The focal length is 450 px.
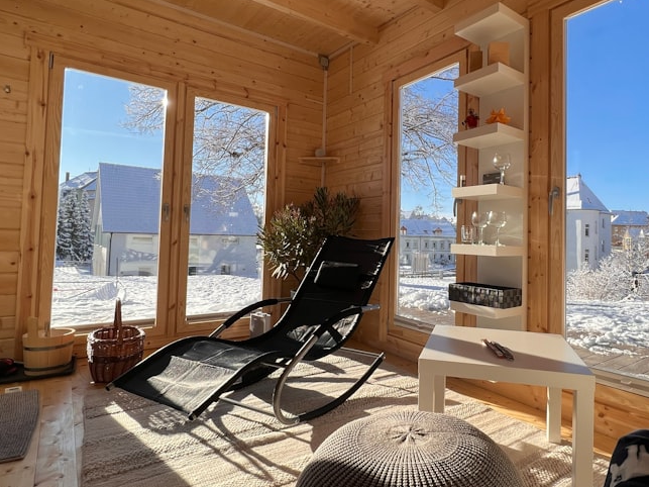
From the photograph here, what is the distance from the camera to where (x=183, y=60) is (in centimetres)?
406

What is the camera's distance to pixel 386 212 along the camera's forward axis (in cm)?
390

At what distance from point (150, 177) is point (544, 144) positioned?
3126 mm

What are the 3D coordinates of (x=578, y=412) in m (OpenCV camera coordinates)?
(0.92, 0.61, 1.51)

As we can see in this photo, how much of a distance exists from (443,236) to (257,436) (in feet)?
6.79

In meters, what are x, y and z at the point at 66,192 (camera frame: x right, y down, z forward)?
(-1.92, -0.40, 3.72)

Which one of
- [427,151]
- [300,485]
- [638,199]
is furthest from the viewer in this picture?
[427,151]

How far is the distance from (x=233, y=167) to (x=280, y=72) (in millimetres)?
1087

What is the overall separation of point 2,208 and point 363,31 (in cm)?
313

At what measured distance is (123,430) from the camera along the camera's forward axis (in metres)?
2.38

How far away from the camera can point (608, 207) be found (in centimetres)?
232

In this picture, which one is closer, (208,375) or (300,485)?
(300,485)

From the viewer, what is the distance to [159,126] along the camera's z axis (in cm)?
402

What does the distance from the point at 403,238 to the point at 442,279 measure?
0.52 meters

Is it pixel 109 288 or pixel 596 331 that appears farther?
pixel 109 288

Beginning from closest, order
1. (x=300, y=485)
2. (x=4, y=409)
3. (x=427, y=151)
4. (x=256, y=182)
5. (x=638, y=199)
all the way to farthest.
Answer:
(x=300, y=485) < (x=638, y=199) < (x=4, y=409) < (x=427, y=151) < (x=256, y=182)

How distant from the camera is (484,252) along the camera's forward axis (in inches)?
106

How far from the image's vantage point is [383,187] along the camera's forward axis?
394cm

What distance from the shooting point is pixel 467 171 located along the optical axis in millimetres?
3181

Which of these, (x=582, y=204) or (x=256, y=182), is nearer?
(x=582, y=204)

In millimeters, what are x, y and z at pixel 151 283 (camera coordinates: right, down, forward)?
(-1390, 320, 3981)

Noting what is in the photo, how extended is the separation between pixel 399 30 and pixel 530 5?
142 cm

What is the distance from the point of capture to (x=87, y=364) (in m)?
3.58
